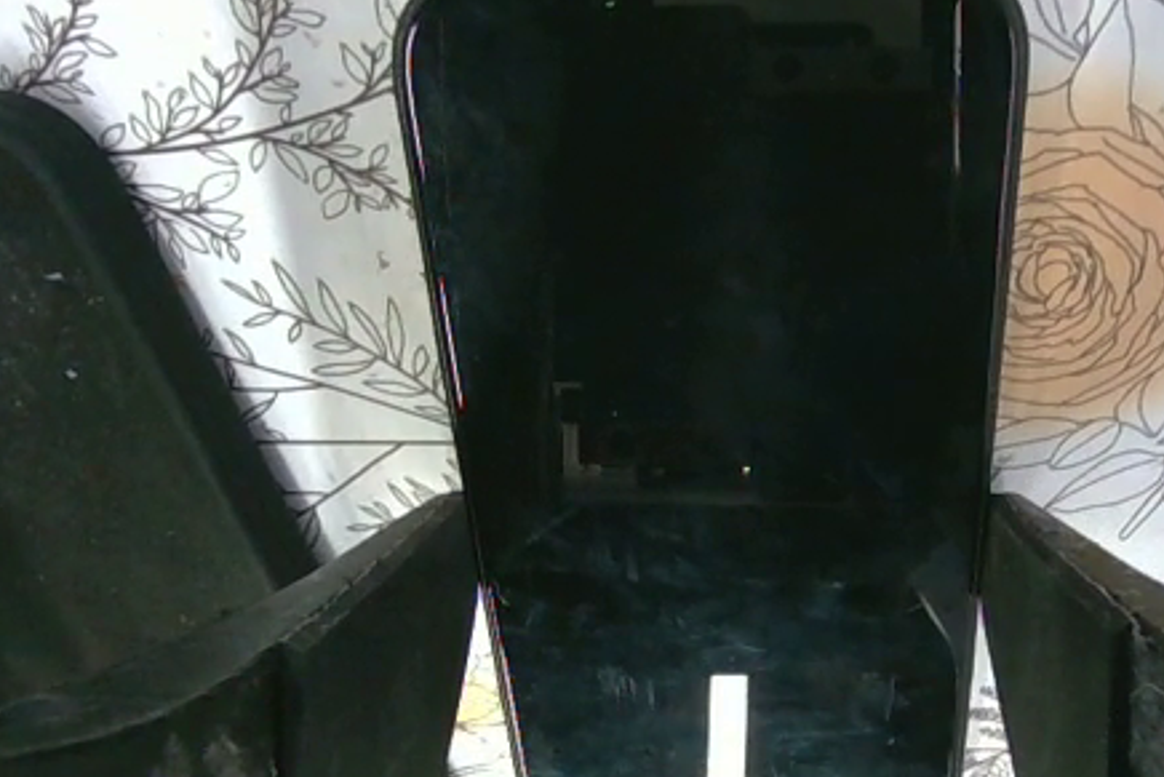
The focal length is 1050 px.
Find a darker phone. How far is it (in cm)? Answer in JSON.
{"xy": [714, 180], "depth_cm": 12.2}
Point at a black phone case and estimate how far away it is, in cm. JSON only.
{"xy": [78, 500], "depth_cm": 15.9}
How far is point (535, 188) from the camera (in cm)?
12.4
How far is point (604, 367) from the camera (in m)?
0.134
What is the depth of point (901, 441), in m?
0.137
